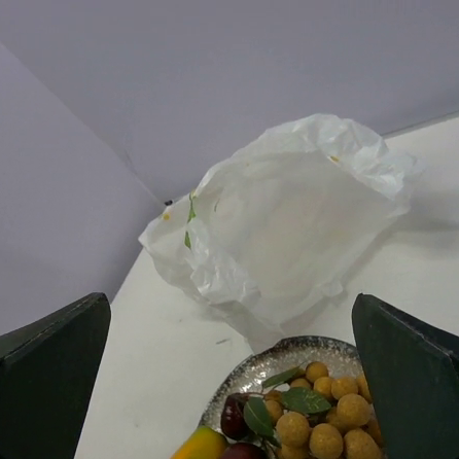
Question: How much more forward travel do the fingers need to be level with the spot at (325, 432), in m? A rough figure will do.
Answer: About 0.02 m along the axis.

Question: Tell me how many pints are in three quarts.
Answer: There are six pints in three quarts.

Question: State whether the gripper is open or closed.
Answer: The gripper is open.

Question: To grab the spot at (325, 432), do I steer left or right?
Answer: Right for the spot at (325, 432).

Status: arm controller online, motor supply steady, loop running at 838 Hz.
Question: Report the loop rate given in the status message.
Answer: The loop is running at 838 Hz.

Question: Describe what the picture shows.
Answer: Two dark gripper fingers frame a silvery plate of round brown fruits, green leaves, dark reddish fruits and a yellow-orange fruit, with a crumpled white plastic bag behind it on a white surface.

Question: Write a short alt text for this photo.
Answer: Fruit on a silvery plate beside a white plastic bag

